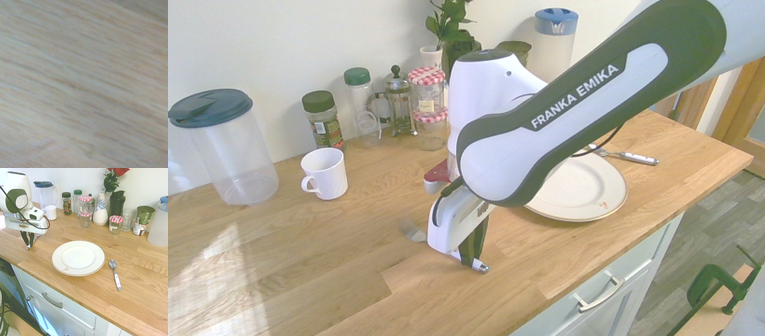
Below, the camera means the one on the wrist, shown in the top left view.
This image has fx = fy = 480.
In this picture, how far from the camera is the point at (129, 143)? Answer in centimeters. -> 15.1 cm.
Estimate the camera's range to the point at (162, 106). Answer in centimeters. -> 15.0 cm.
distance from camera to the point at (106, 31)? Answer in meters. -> 0.156 m.
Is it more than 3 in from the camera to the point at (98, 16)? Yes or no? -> Yes.
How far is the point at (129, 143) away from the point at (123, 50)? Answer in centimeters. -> 3.0 cm.
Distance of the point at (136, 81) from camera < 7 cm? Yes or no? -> No.
